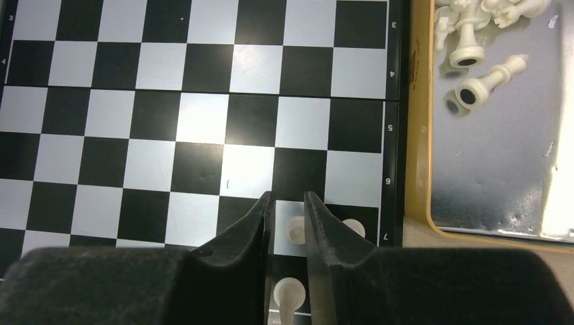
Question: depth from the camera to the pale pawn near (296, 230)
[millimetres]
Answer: 171

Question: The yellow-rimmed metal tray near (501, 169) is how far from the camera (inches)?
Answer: 7.0

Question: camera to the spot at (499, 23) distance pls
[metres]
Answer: 0.178

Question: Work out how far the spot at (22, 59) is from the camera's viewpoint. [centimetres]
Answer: 19.9

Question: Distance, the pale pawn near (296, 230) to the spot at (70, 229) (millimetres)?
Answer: 144

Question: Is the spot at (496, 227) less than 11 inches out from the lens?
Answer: Yes.

